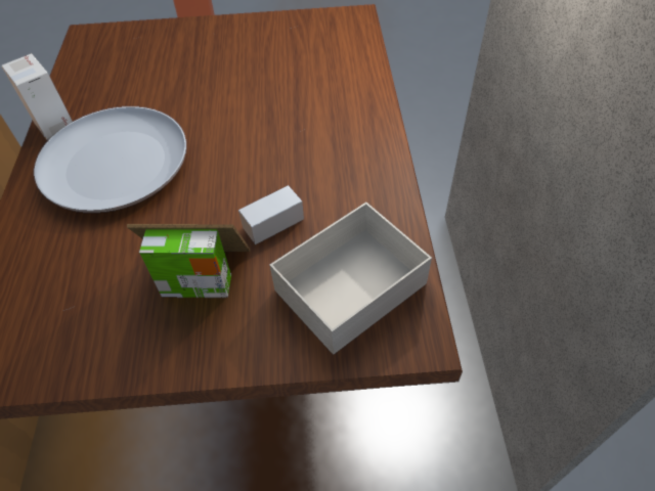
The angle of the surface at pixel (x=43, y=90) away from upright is 0°.
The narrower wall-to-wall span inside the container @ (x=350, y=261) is 4.1 inches.
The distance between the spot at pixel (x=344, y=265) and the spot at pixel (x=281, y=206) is 4.2 inches.
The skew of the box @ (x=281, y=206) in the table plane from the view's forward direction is 59°.
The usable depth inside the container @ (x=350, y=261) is 1.9 inches.
